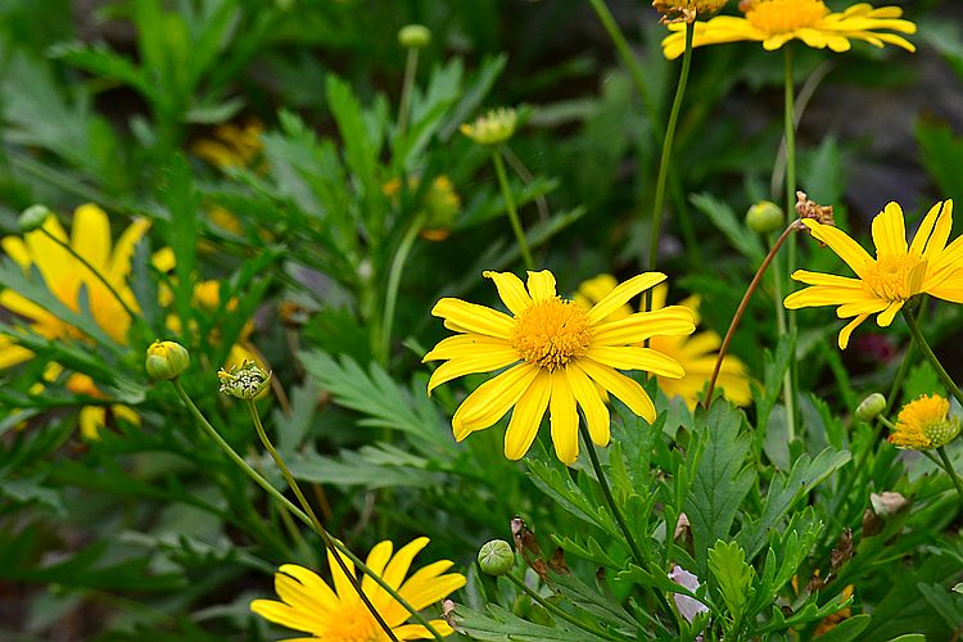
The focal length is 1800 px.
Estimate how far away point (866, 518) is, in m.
0.37
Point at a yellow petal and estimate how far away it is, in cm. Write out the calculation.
Pixel: (564, 419)
Opposite edges: (559, 370), (569, 465)
Size in the image = √((569 − 559)² + (465 − 370)²) = 96 px
Real size ≈ 1.8 cm
Depth = focal length × real size / size in the image = 1800 × 1.8 / 96 = 33.8 cm
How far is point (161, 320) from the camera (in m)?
0.46
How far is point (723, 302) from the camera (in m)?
0.47
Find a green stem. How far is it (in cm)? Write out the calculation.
Pixel: (791, 247)
Opposite edges: (787, 46), (791, 439)
Size in the image = √((791 − 787)² + (439 − 46)²) = 393 px
Real size ≈ 8.8 cm
Depth = focal length × real size / size in the image = 1800 × 8.8 / 393 = 40.3 cm
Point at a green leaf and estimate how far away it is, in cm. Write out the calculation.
Pixel: (717, 477)
Opposite edges: (704, 575), (726, 403)
Size in the image = √((726 − 704)² + (575 − 403)²) = 173 px
Real size ≈ 3.4 cm
Depth = focal length × real size / size in the image = 1800 × 3.4 / 173 = 35.4 cm
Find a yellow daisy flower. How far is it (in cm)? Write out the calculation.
Pixel: (552, 360)
Opposite edges: (432, 375), (694, 329)
Size in the image = √((694 − 432)² + (375 − 329)²) = 266 px
Real size ≈ 5.0 cm
Depth = focal length × real size / size in the image = 1800 × 5.0 / 266 = 33.8 cm
